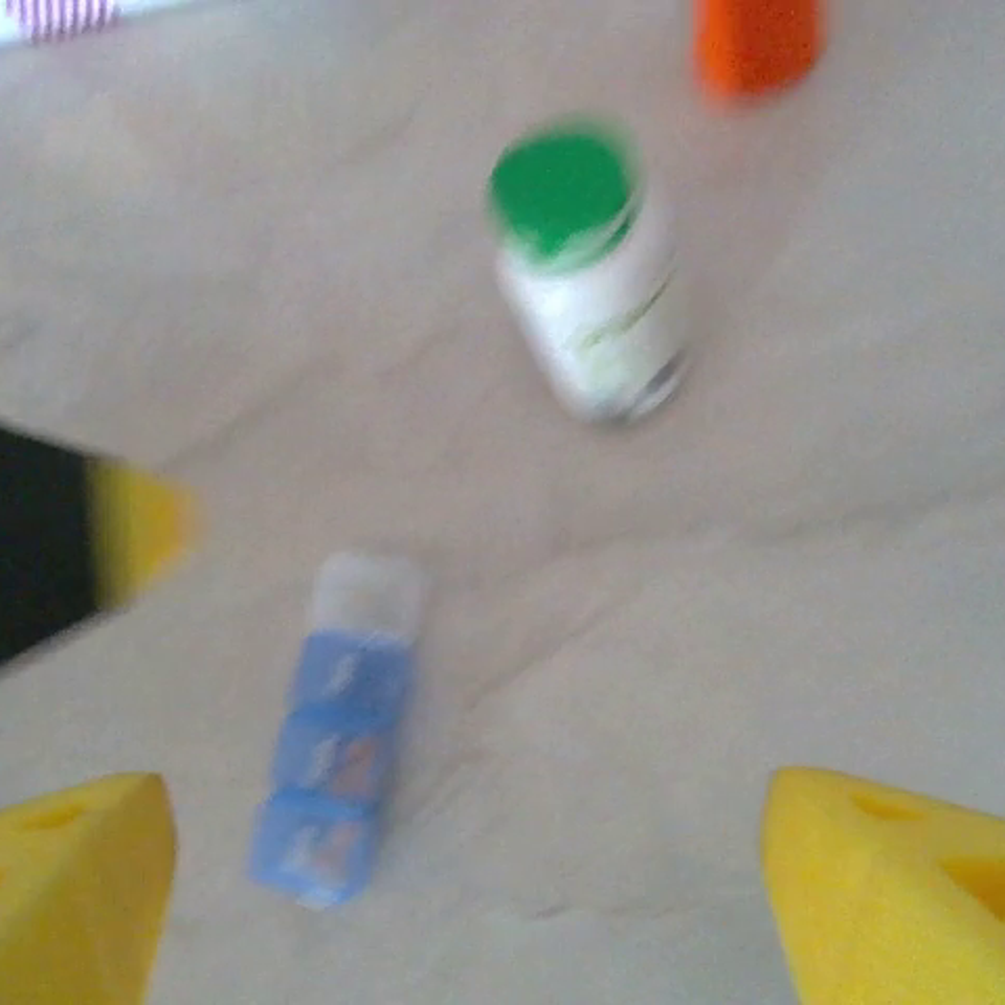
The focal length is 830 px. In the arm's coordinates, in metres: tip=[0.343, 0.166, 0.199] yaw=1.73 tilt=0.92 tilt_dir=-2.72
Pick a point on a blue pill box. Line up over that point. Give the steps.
Blue pill box: at (317, 842)
Where the gripper would land: (662, 849)
Error right in the picture ≈ -0.111 m
Error up in the picture ≈ 0.003 m
Picture right, in the arm's axes = (cos(yaw), sin(yaw)) = (cos(1.73), sin(1.73)) = (-0.159, 0.987)
Picture up, in the arm's axes = (-sin(yaw), cos(yaw)) = (-0.987, -0.159)
Move = error right · picture right + error up · picture up = -0.111 · (-0.159, 0.987) + 0.003 · (-0.987, -0.159) = (0.015, -0.110) m
Target = tip + move = (0.343, 0.166) + (0.015, -0.110) = (0.358, 0.056) m
Distance to move = √(0.015² + (-0.110)²) = 0.111 m
Lined up to begin with (within 0.02 m)? 0.111 ≥ 0.02, so no
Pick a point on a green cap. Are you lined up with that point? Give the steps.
Green cap: at (564, 183)
Where the gripper would land: (662, 849)
Error right in the picture ≈ 0.006 m, after correcting for the viewing angle (in raw pixels, the point is left of the landing spot)
Error up in the picture ≈ 0.167 m
Picture right, in the arm's axes = (cos(yaw), sin(yaw)) = (cos(1.73), sin(1.73)) = (-0.159, 0.987)
Picture up, in the arm's axes = (-sin(yaw), cos(yaw)) = (-0.987, -0.159)
Move = error right · picture right + error up · picture up = 0.006 · (-0.159, 0.987) + 0.167 · (-0.987, -0.159) = (-0.166, -0.021) m
Target = tip + move = (0.343, 0.166) + (-0.166, -0.021) = (0.177, 0.145) m
Distance to move = √((-0.166)² + (-0.021)²) = 0.167 m
Lined up (within 0.02 m)? 0.167 ≥ 0.02, so no
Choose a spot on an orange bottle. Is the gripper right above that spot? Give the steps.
Orange bottle: at (754, 42)
Where the gripper would land: (662, 849)
Error right in the picture ≈ 0.072 m
Error up in the picture ≈ 0.284 m
Picture right, in the arm's axes = (cos(yaw), sin(yaw)) = (cos(1.73), sin(1.73)) = (-0.159, 0.987)
Picture up, in the arm's axes = (-sin(yaw), cos(yaw)) = (-0.987, -0.159)
Move = error right · picture right + error up · picture up = 0.072 · (-0.159, 0.987) + 0.284 · (-0.987, -0.159) = (-0.292, 0.026) m
Target = tip + move = (0.343, 0.166) + (-0.292, 0.026) = (0.051, 0.192) m
Distance to move = √((-0.292)² + 0.026²) = 0.293 m
Lined up (within 0.02 m)? 0.293 ≥ 0.02, so no
